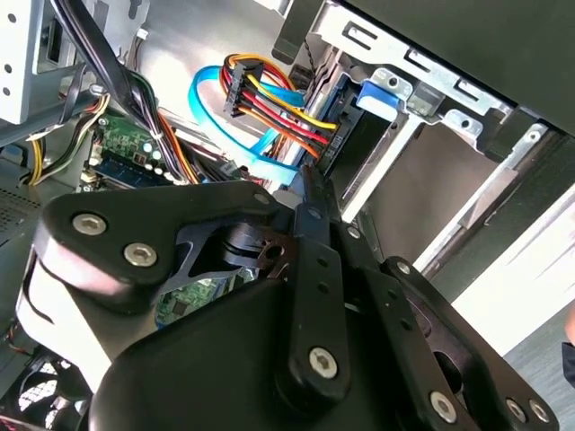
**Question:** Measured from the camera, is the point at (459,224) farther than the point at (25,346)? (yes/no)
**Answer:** no

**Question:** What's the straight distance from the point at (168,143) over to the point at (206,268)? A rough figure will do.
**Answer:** about 17 centimeters

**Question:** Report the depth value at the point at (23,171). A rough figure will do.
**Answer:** about 34 centimeters

